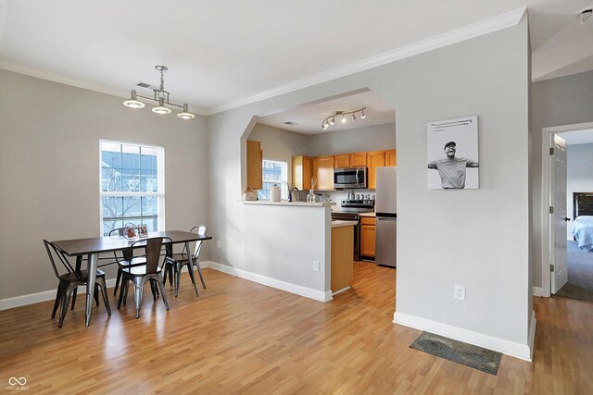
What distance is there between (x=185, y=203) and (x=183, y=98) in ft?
5.49

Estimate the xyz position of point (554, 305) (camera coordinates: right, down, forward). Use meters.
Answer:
(2.98, 1.25, 3.54)

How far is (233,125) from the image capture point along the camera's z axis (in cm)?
489

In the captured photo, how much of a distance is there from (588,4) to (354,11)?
1713mm

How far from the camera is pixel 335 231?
3967 mm

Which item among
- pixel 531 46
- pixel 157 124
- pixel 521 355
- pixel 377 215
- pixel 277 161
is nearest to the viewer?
pixel 521 355

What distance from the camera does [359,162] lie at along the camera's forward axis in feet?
21.2

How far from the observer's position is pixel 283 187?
7.18 m

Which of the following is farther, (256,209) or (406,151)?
(256,209)

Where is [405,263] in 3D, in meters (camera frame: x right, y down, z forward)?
(1.08, 0.65, 3.03)

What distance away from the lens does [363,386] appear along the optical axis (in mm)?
2076

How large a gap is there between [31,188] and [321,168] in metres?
5.11

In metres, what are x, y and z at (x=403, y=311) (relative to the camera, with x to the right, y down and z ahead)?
(1.06, 1.13, 3.04)

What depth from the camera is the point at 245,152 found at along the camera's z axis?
4.85 metres

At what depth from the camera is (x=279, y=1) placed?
2.27 metres

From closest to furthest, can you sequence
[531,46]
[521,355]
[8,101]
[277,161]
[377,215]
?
[521,355] < [531,46] < [8,101] < [377,215] < [277,161]

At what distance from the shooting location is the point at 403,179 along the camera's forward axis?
3.03 metres

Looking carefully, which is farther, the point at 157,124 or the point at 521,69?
the point at 157,124

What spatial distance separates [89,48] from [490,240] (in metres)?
4.13

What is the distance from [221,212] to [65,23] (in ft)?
10.4

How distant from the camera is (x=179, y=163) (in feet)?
16.5

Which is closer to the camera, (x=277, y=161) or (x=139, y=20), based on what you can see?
(x=139, y=20)

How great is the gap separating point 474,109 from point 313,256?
233 cm
